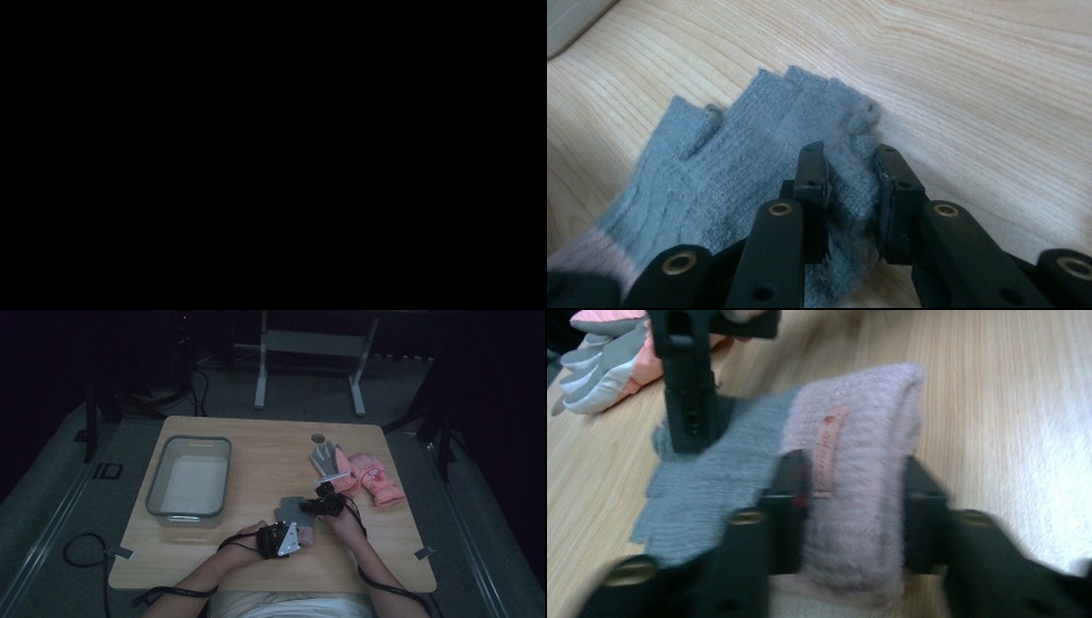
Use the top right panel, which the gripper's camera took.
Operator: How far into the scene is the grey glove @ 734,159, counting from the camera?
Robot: About 10.2 centimeters from the camera.
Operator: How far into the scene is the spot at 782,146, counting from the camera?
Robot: About 10.1 centimeters from the camera.
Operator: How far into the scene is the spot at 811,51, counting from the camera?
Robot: About 14.8 centimeters from the camera.
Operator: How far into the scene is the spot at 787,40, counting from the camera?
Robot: About 15.5 centimeters from the camera.
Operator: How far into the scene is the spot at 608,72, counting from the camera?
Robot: About 18.1 centimeters from the camera.
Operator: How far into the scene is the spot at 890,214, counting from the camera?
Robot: About 7.4 centimeters from the camera.
